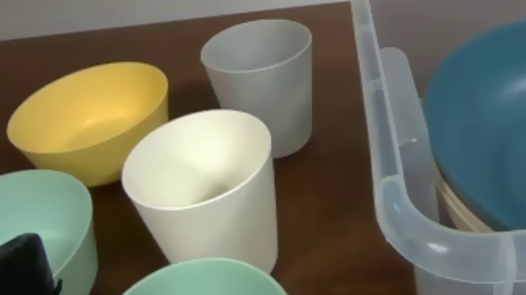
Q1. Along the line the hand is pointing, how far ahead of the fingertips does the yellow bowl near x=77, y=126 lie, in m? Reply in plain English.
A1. Looks like 0.310 meters.

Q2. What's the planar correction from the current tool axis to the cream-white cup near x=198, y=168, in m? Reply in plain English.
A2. Go 0.065 meters left and 0.115 meters down.

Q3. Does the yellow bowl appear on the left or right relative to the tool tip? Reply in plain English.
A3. Pretty sure it's left.

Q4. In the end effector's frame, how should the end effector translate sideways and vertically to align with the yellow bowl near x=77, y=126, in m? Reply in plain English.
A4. Go 0.197 meters left and 0.165 meters down.

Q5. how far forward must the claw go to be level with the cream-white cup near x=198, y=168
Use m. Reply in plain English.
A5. 0.184 meters or so.

